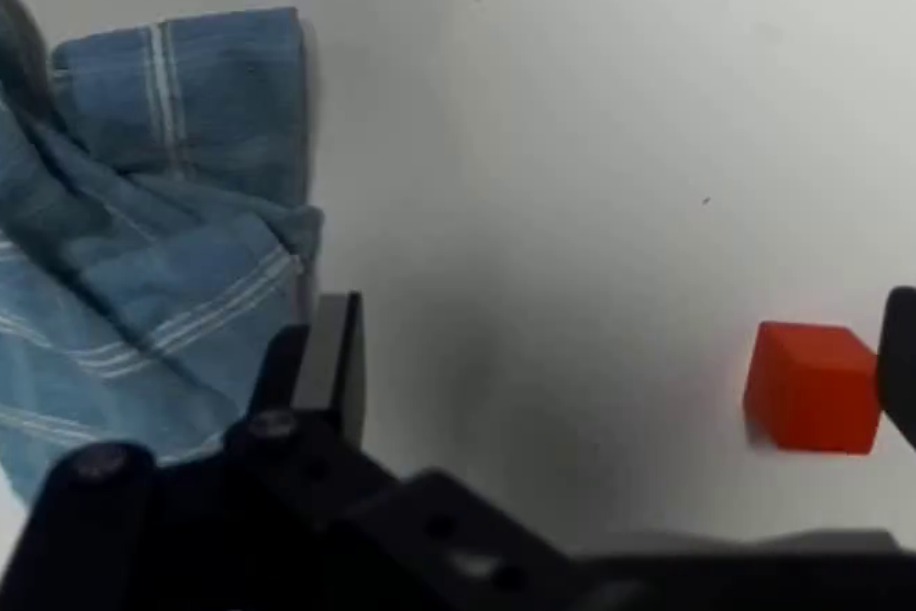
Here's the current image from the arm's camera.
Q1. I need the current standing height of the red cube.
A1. About 2.0 inches

